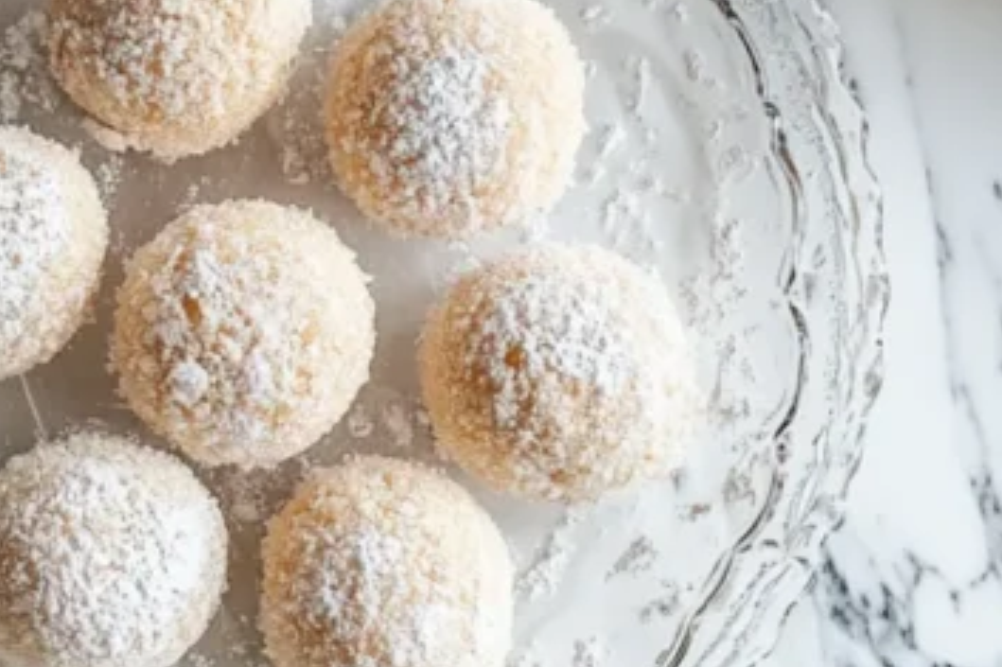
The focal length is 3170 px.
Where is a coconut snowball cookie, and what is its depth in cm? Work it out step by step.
Position in the image: (560, 373)
Opposite edges: (421, 350), (694, 398)
Apparent size = √((694 - 421)² + (398 - 350)²) = 277 px
True size ≈ 4.0 cm
Depth = focal length · true size / apparent size = 3170 · 4.0 / 277 = 45.8 cm
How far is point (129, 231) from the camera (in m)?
0.481
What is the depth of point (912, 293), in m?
0.499
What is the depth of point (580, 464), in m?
0.458
